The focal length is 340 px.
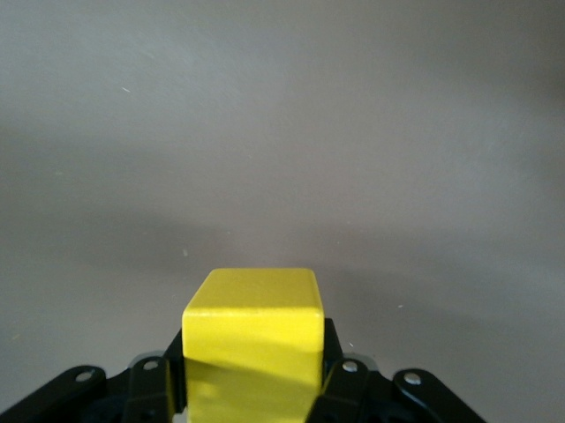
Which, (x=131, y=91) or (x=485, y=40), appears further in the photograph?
(x=131, y=91)

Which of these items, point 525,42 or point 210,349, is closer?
point 210,349

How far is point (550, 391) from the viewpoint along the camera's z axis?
0.297 meters

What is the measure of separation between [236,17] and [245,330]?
0.791ft

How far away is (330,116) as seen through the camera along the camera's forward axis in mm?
270

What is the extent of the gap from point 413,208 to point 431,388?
0.195 metres

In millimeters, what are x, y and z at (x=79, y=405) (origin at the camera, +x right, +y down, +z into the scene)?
(-60, 57, 100)

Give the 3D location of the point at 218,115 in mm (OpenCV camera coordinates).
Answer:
(-54, -79, 276)

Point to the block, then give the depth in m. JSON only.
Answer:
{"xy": [252, 338], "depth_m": 0.118}

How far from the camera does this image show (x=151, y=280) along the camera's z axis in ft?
1.006

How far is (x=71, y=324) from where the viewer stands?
32.1 cm

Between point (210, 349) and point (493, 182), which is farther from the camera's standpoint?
point (493, 182)

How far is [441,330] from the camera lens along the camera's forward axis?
29.5 centimetres

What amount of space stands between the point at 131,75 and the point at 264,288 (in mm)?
229

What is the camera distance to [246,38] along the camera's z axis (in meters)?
0.264

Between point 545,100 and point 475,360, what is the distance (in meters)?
0.222

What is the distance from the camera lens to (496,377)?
0.299m

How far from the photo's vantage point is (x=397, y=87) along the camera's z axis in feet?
0.861
